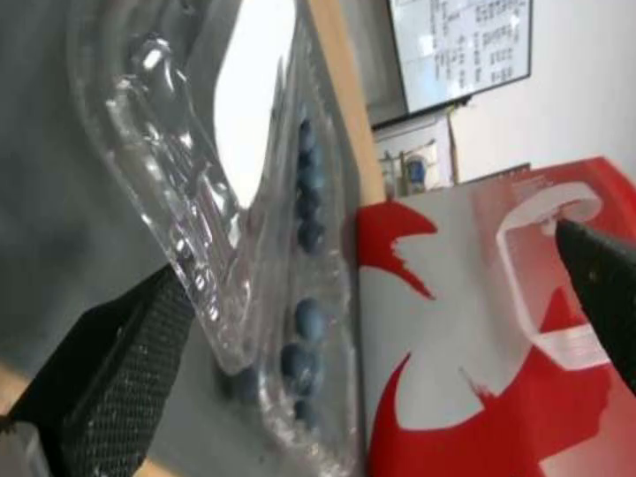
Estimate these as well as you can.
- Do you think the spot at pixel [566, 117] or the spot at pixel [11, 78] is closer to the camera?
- the spot at pixel [11, 78]
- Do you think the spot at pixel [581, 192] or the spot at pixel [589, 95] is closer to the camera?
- the spot at pixel [581, 192]
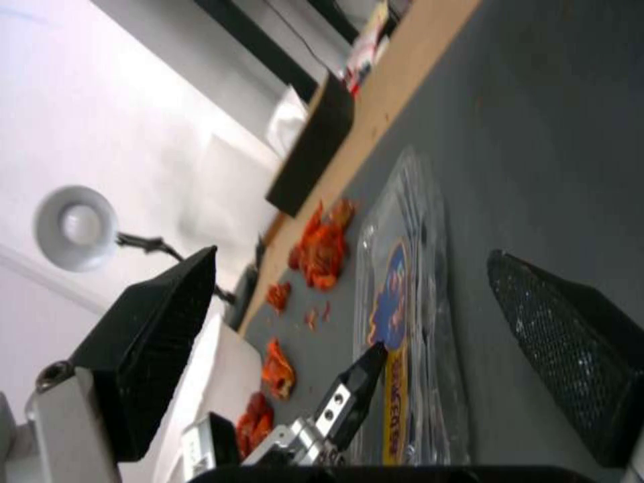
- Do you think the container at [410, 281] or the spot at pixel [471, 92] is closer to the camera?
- the container at [410, 281]
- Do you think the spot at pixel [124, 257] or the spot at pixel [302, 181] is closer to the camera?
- the spot at pixel [302, 181]
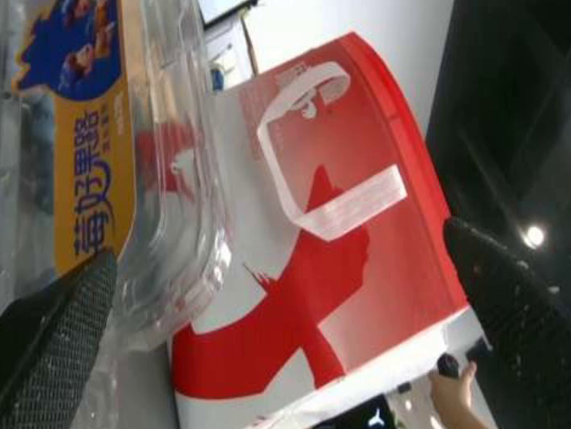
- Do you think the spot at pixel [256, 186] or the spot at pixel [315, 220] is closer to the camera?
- the spot at pixel [315, 220]
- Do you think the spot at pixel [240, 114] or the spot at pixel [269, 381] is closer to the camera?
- the spot at pixel [269, 381]
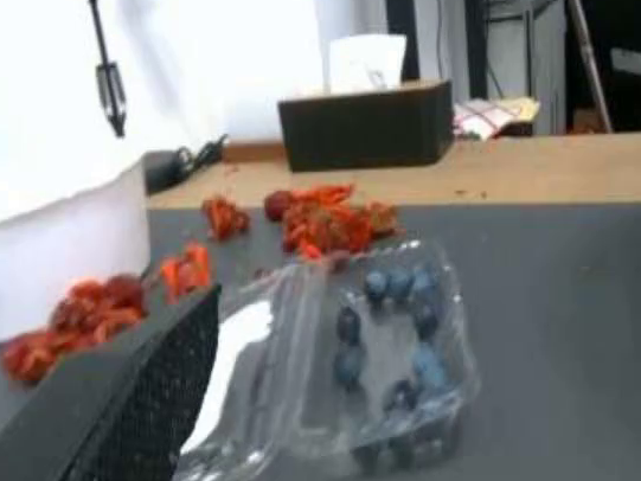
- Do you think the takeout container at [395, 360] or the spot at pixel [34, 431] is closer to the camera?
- the spot at pixel [34, 431]
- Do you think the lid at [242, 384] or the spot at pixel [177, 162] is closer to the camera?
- the lid at [242, 384]
